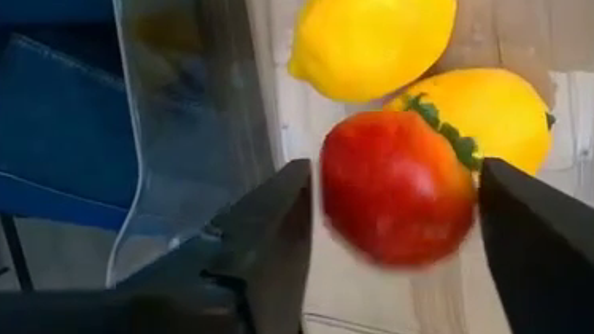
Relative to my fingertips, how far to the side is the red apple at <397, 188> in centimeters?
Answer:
0.3 centimeters left
